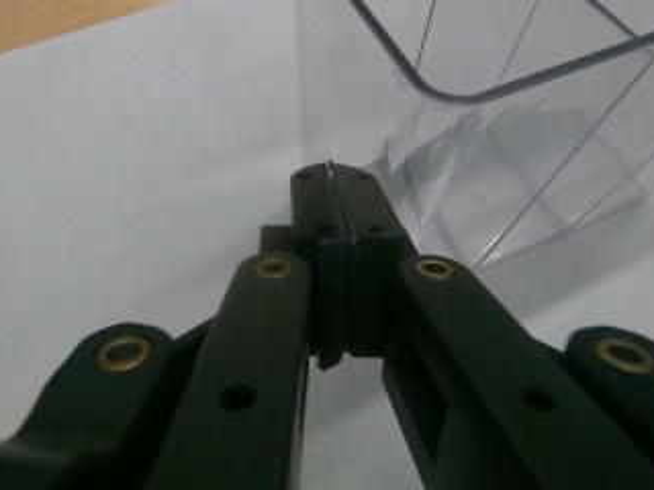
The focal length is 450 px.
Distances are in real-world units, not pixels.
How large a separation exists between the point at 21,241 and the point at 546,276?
197 millimetres

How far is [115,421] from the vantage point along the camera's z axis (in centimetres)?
5.1

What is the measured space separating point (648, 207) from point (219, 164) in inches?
6.68

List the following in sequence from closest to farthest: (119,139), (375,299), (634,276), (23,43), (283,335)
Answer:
(283,335)
(375,299)
(634,276)
(119,139)
(23,43)

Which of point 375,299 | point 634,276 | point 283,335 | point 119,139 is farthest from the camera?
point 119,139

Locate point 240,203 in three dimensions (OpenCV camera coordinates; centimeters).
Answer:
(-3.5, -1.7, 17.5)

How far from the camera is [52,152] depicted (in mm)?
184

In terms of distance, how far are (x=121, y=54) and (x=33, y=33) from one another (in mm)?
84

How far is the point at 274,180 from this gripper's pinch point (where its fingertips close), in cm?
7.8

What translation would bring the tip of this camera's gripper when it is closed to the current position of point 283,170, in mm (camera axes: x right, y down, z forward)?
(-16, -26, 75)

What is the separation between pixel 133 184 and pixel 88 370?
0.14m

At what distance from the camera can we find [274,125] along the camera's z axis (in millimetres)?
193

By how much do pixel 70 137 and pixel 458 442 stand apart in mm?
197

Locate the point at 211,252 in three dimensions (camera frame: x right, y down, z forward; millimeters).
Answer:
(-44, 3, 164)

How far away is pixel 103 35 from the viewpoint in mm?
219

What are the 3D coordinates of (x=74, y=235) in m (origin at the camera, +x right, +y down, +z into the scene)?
(-0.098, -0.004, 0.166)

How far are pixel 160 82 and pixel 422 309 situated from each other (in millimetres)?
184

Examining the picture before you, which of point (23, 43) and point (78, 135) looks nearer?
point (78, 135)

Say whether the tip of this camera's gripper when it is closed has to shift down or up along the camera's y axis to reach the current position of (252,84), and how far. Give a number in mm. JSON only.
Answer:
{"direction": "up", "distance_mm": 70}

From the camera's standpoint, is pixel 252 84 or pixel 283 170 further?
pixel 252 84

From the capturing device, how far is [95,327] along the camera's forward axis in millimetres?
150

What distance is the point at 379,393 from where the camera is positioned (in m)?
0.14

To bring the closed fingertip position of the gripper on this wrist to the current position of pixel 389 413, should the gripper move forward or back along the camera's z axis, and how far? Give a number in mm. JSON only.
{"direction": "forward", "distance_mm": 33}

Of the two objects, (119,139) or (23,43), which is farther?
(23,43)

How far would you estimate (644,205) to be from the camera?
0.585 ft

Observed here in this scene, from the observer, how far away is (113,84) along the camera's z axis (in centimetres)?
20.3

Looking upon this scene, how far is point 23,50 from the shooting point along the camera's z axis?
0.21 metres
